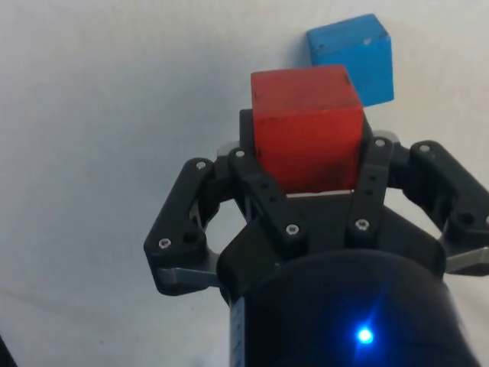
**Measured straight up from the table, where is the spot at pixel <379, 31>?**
approx. 1.5 inches

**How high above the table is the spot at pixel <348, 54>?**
approx. 1.9 inches

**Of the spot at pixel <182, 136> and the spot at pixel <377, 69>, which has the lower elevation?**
the spot at pixel <182, 136>

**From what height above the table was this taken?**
approx. 13.9 inches

